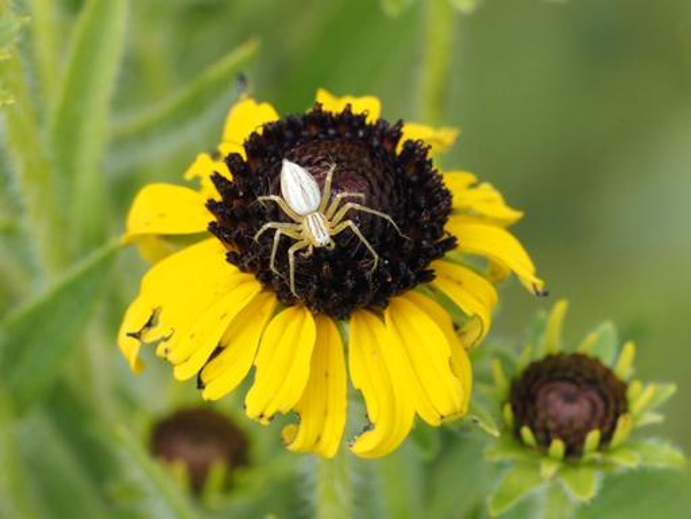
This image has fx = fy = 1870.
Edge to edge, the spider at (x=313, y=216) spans 0.01 metres.
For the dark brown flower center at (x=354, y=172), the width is 0.02 metres.
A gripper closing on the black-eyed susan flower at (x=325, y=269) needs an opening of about 0.03 metres.
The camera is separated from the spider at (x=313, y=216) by 0.14 metres.
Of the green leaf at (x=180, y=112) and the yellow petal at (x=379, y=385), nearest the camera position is the yellow petal.
